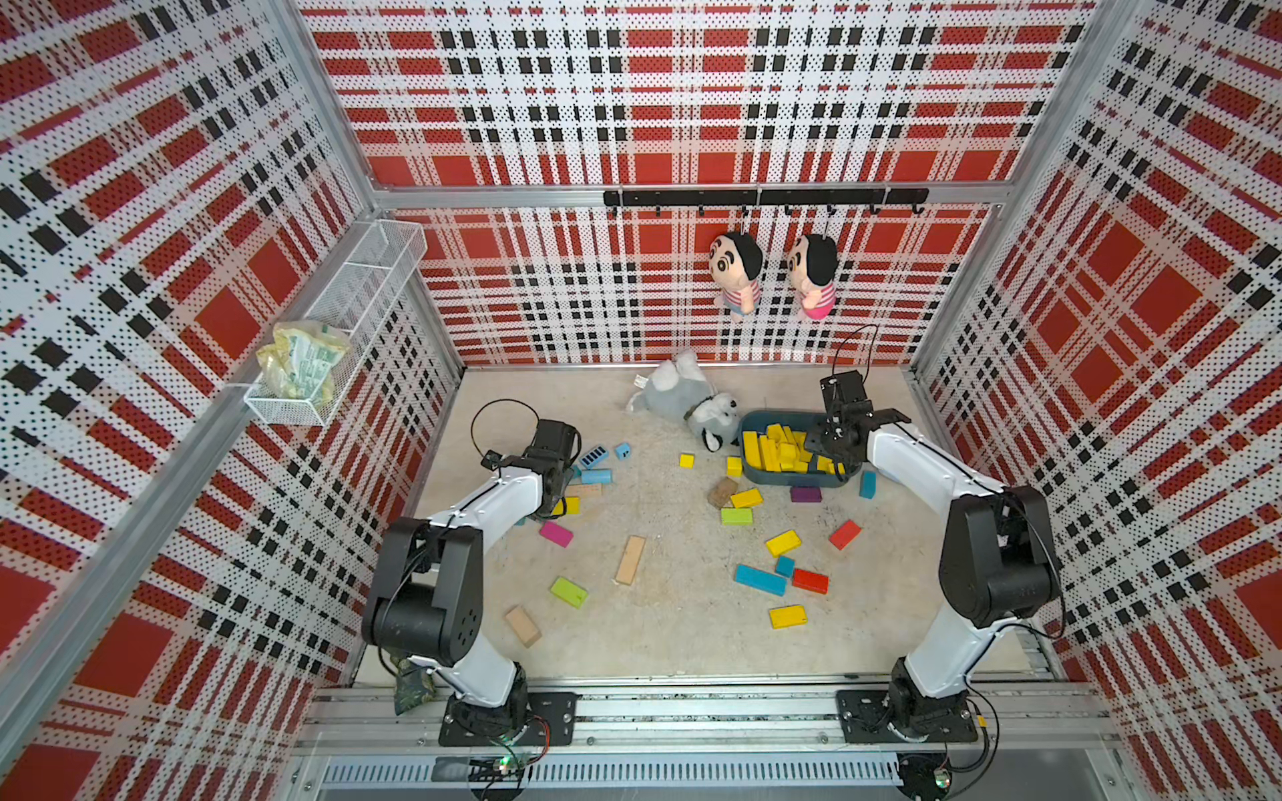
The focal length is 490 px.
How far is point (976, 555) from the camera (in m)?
0.483
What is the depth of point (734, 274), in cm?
93.1
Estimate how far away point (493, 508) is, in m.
0.555
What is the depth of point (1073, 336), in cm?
80.9
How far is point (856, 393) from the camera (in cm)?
75.2
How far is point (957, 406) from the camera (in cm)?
113.5
